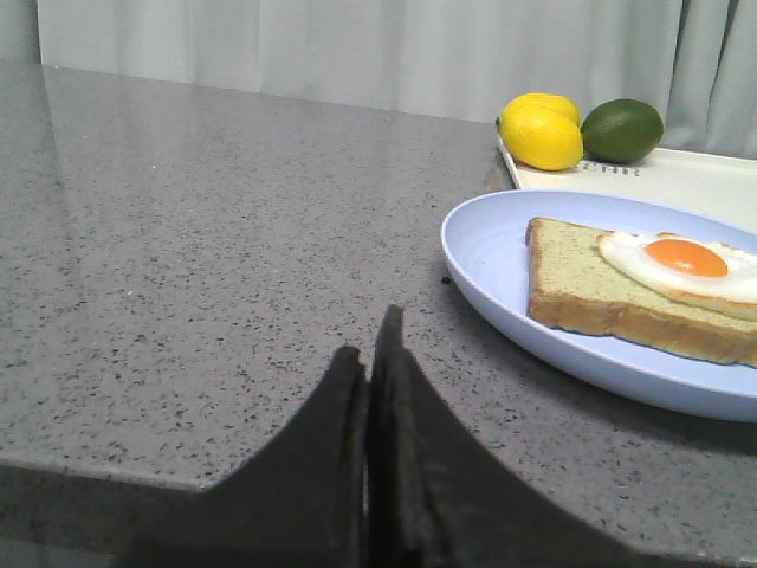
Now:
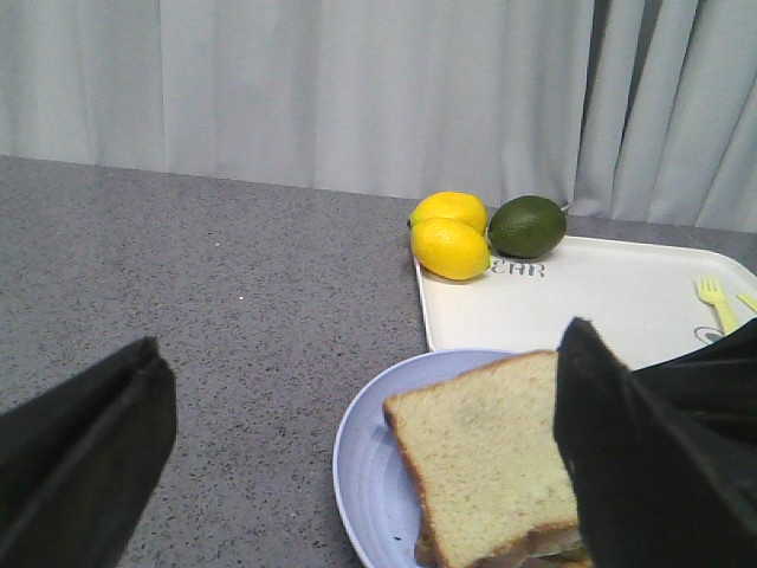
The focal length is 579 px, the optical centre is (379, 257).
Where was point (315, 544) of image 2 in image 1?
[422, 311]
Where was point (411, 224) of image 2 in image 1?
[500, 120]
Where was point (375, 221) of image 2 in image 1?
[459, 134]
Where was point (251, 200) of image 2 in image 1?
[337, 114]
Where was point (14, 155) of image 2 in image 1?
[120, 74]
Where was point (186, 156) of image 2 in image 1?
[276, 76]
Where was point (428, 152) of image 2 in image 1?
[514, 74]
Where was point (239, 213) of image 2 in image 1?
[327, 120]
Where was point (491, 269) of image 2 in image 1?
[583, 167]
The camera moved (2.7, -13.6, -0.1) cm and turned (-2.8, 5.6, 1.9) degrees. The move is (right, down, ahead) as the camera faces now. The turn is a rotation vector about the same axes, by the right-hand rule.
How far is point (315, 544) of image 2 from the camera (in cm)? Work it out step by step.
Match in image 1: (422, 311)
Lens distortion: small
Corrected for the turn = (422, 311) rotated by (2.8, -5.6, -1.9) degrees = (367, 282)
Disparity in y = 282 - 544 = -262 px
Pixels from centre = 282 - 257 = 25 px
Depth = (focal length · move down - pixels from centre · move ahead) / disparity = (579 · (-13.6) - 25 · (-0.1)) / (-262) = (-7874.4 - (-2.5)) / (-262) = -7871.9 / (-262) = 30.0 cm
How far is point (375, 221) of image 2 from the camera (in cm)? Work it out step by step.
Match in image 1: (459, 134)
Lens distortion: small
Corrected for the turn = (459, 134) rotated by (2.8, -5.6, -1.9) degrees = (398, 104)
Disparity in y = 104 - 221 = -117 px
Pixels from centre = 104 - 257 = -153 px
Depth = (focal length · move down - pixels from centre · move ahead) / disparity = (579 · (-13.6) - (-153) · (-0.1)) / (-117) = (-7874.4 - 15.3) / (-117) = -7889.7 / (-117) = 67.4 cm
